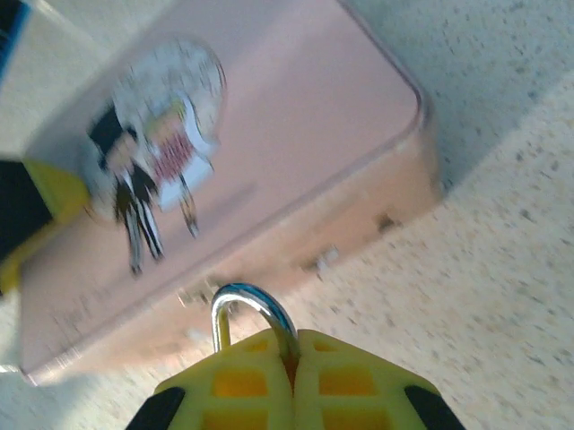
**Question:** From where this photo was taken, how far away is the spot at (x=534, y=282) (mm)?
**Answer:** 164 millimeters.

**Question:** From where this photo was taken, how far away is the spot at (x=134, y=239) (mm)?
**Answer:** 171 millimeters.

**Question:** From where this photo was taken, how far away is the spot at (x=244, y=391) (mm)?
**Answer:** 72 millimeters.

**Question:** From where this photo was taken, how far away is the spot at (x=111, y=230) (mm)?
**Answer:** 181 millimeters.

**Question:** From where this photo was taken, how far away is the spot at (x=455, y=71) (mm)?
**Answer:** 212 millimeters.

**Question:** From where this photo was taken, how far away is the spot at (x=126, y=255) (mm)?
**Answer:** 171 millimeters.

